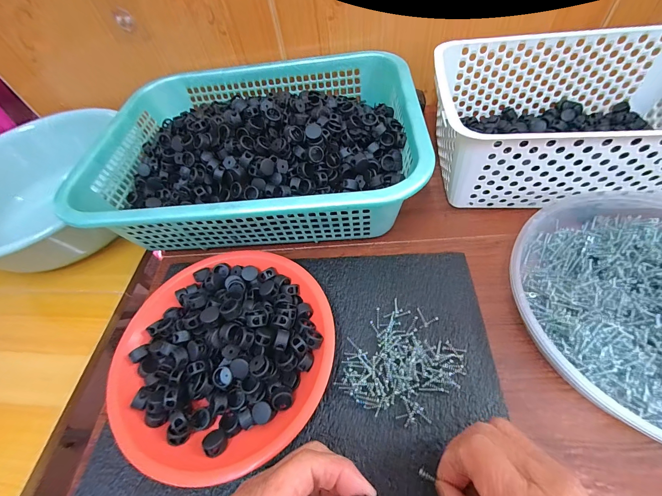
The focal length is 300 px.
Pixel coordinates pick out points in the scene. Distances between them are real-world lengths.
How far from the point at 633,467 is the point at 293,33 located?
22.90 inches

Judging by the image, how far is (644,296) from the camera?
0.263m

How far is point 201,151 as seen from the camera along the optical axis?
336 mm

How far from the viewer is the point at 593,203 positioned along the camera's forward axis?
32.7 centimetres

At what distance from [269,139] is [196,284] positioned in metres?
0.172

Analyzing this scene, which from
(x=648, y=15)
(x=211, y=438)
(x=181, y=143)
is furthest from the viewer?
(x=648, y=15)

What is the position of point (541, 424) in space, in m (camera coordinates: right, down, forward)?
(0.167, 0.140, 0.240)

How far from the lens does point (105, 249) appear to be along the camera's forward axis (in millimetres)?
445

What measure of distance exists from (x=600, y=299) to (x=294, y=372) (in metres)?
0.273

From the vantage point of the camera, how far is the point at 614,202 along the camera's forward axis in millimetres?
325

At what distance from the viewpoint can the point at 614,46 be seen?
36.8 centimetres

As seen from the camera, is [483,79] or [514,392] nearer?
[514,392]

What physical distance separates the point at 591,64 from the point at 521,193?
8.72 inches

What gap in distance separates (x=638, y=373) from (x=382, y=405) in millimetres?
202

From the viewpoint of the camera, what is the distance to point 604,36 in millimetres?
362

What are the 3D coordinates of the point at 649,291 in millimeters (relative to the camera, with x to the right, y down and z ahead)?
(279, 38, 263)

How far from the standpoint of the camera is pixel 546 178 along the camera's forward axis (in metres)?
0.308

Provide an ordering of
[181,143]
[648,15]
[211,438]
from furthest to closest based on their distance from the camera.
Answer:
[648,15] > [181,143] > [211,438]

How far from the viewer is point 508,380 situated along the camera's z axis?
259mm

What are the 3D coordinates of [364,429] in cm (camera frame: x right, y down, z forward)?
(2.7, 14.5, 24.1)

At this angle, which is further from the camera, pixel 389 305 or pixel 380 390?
pixel 389 305

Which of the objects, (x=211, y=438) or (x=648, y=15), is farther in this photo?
(x=648, y=15)

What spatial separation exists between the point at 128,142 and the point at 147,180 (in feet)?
0.216
